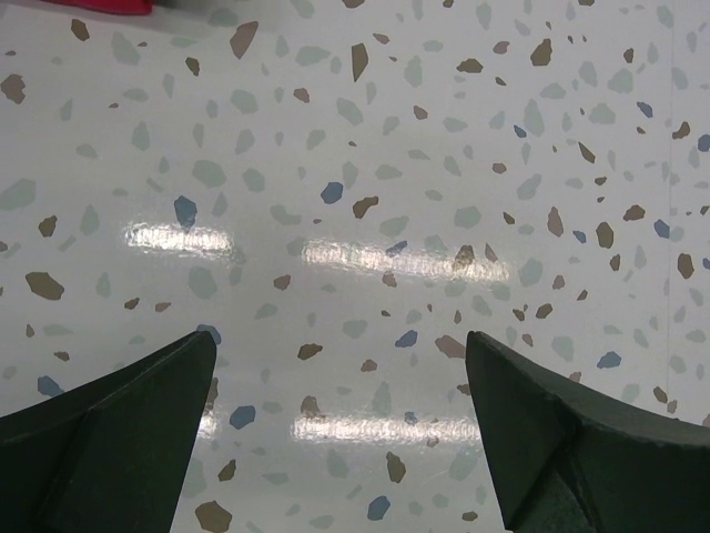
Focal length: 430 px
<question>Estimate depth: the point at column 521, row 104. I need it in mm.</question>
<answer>303 millimeters</answer>
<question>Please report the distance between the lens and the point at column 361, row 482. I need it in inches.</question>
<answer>10.3 inches</answer>
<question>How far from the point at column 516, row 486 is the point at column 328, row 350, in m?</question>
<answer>0.171 meters</answer>
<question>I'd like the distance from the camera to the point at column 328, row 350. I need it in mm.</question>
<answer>264 millimeters</answer>
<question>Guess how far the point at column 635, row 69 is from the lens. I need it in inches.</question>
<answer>12.7 inches</answer>
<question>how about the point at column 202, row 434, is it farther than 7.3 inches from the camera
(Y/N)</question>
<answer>Y</answer>
